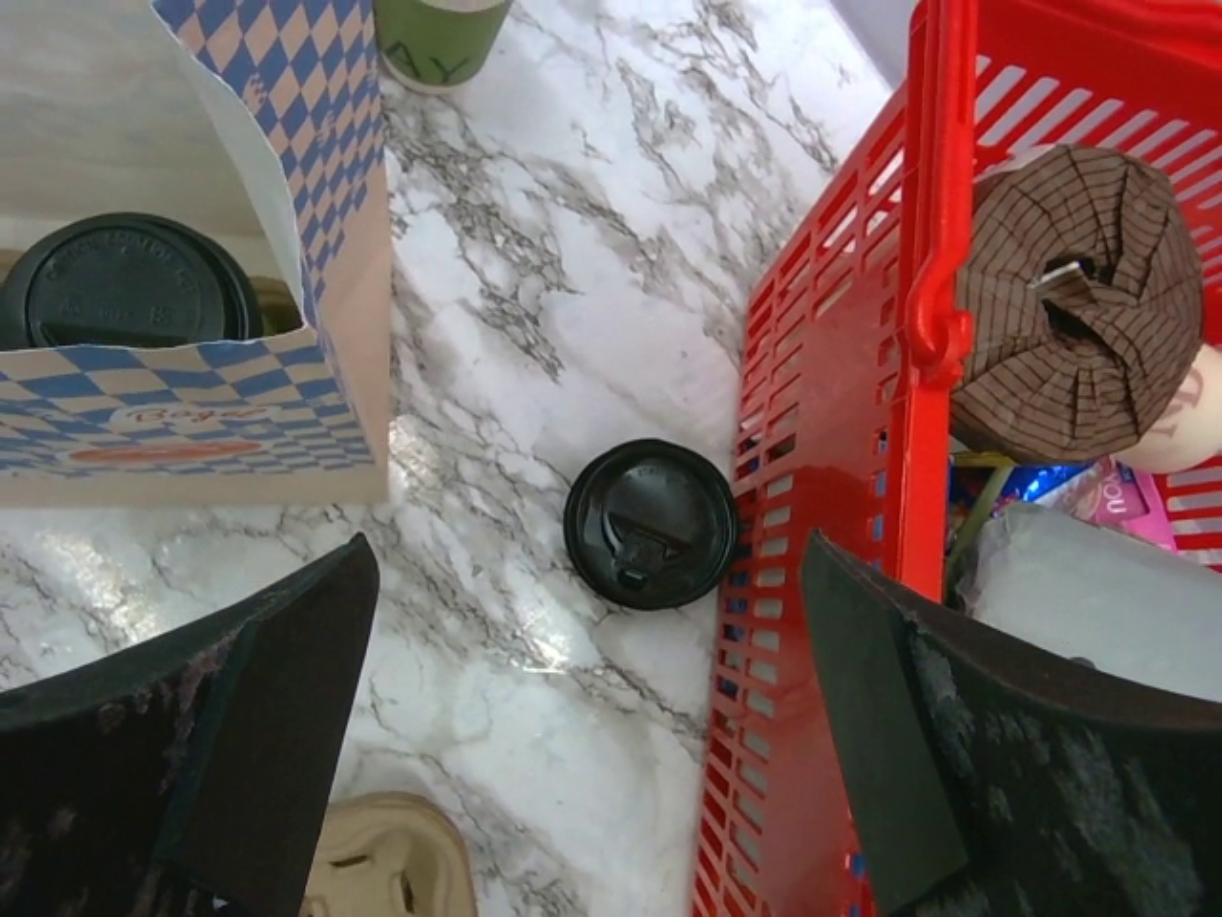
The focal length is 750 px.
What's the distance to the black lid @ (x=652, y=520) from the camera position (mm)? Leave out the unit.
415
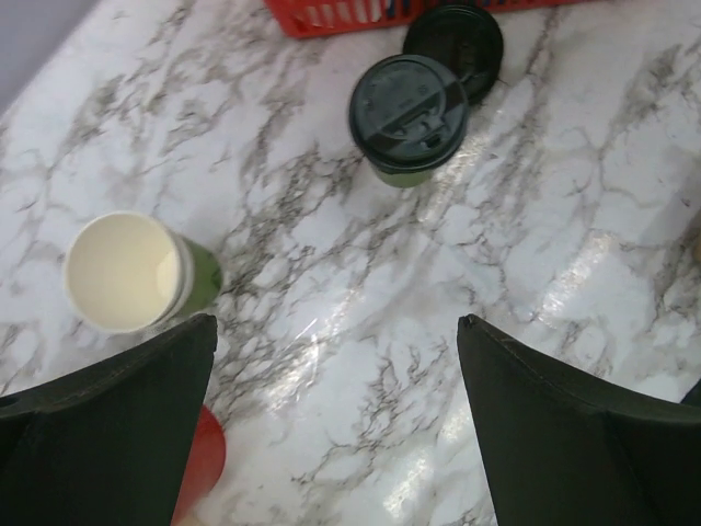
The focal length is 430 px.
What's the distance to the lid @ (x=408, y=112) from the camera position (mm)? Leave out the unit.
307
